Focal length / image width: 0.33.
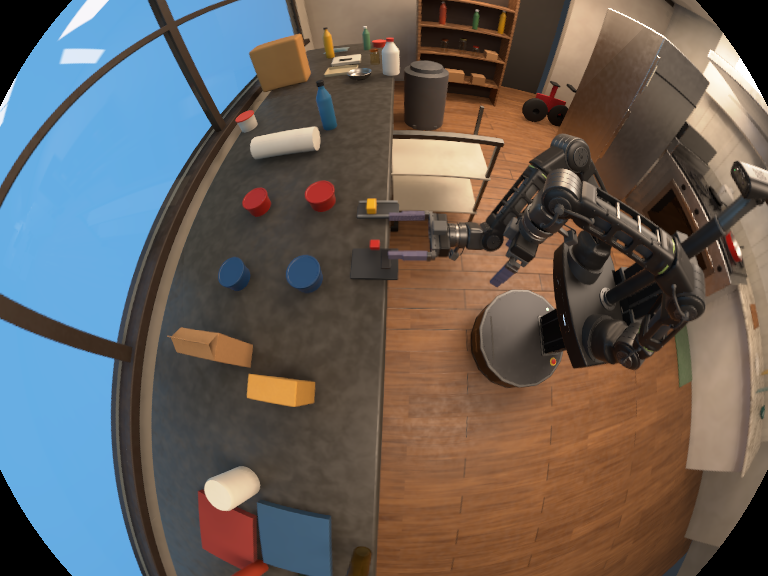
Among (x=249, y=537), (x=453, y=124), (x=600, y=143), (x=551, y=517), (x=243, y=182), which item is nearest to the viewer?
(x=249, y=537)

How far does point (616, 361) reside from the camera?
1.688ft

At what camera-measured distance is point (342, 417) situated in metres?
0.609

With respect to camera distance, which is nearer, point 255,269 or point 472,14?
point 255,269

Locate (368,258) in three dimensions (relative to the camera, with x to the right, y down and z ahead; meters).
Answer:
(-0.046, -0.088, 0.756)

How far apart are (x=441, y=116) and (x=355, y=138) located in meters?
1.830

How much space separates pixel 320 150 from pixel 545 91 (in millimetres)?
4037

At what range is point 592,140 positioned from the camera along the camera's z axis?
1.596 metres

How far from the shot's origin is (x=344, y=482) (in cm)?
54.0

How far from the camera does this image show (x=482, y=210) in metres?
1.926

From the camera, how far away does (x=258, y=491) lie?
522 millimetres

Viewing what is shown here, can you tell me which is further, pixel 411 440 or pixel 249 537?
pixel 411 440

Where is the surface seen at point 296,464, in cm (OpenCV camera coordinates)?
(-24.1, 48.6, 56.0)

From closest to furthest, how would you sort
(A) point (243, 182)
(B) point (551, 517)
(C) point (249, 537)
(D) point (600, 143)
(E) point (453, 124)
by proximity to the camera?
(C) point (249, 537) → (A) point (243, 182) → (B) point (551, 517) → (D) point (600, 143) → (E) point (453, 124)

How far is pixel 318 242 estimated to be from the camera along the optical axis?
2.632ft

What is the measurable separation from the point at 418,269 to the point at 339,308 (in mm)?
1118

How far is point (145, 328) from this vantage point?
0.757 metres

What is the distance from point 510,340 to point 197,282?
1.536 meters

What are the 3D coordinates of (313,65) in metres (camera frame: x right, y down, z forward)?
(-0.567, -1.788, 1.452)

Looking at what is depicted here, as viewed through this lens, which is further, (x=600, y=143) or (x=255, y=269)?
(x=600, y=143)

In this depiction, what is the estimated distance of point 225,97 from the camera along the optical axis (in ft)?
3.966

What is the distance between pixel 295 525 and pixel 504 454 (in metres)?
1.363

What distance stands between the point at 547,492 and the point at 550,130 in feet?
12.693
